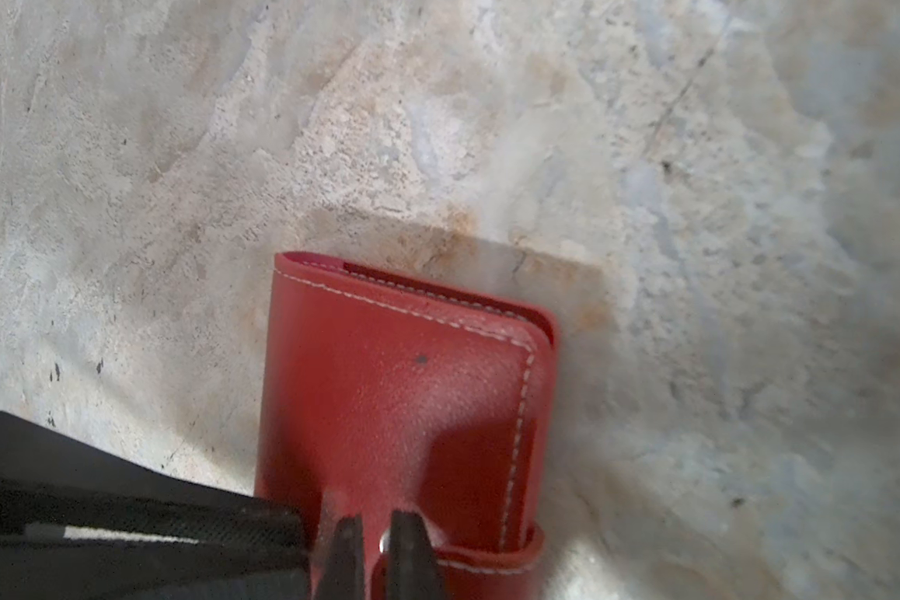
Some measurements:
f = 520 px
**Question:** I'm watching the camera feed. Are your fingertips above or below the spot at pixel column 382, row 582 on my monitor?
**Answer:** above

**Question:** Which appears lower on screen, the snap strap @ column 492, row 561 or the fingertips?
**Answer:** the snap strap @ column 492, row 561

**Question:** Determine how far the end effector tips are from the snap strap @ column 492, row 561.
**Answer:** 21 mm

